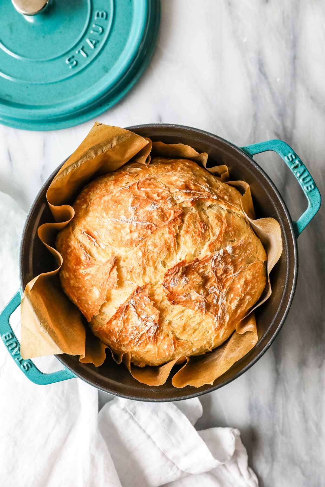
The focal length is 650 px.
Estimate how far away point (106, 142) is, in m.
0.564
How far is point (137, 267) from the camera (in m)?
0.551
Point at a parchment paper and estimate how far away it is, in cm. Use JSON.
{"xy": [69, 321], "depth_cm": 58.0}
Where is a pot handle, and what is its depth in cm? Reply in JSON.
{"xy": [297, 173], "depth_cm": 56.4}
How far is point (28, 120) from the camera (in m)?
0.650
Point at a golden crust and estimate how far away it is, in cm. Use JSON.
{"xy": [161, 260], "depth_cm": 55.3}
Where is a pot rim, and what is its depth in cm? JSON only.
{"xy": [288, 304], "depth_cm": 55.7}
